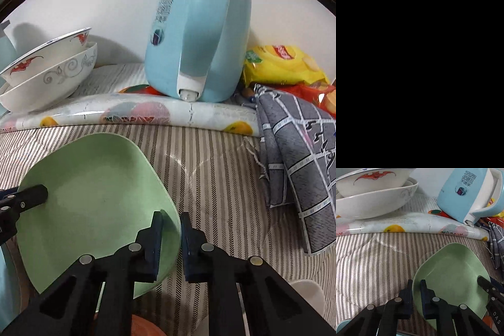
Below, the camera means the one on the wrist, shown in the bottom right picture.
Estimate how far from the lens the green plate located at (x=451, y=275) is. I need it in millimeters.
About 148 millimeters

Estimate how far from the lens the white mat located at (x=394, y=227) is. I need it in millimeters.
About 143 millimeters

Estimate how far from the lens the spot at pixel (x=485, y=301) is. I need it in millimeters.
About 118 millimeters

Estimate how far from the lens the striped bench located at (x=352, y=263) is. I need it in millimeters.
About 112 millimeters

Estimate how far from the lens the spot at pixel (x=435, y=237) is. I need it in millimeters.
About 178 millimeters

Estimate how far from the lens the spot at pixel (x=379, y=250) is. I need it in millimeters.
About 136 millimeters

